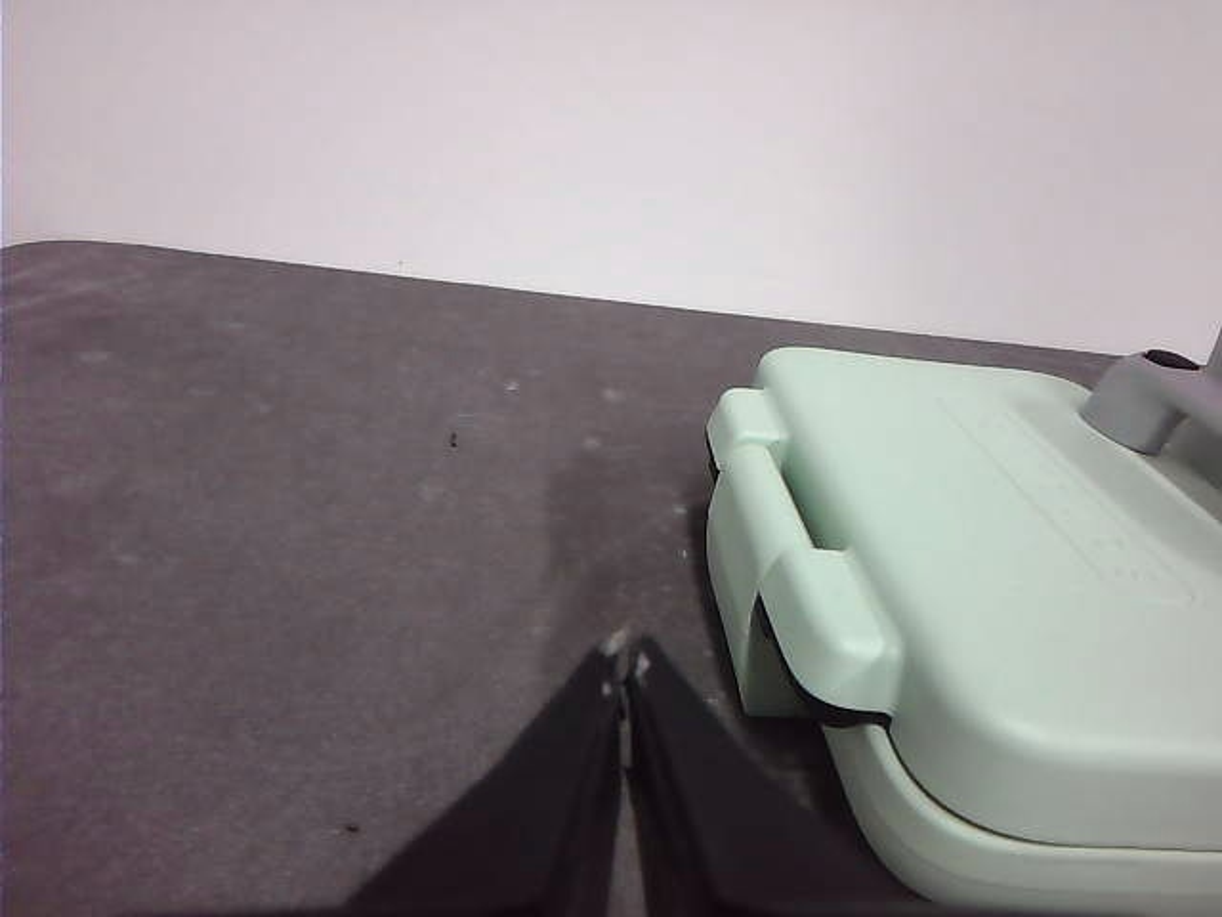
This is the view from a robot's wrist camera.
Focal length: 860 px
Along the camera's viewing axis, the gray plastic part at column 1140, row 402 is 34.2 cm out.
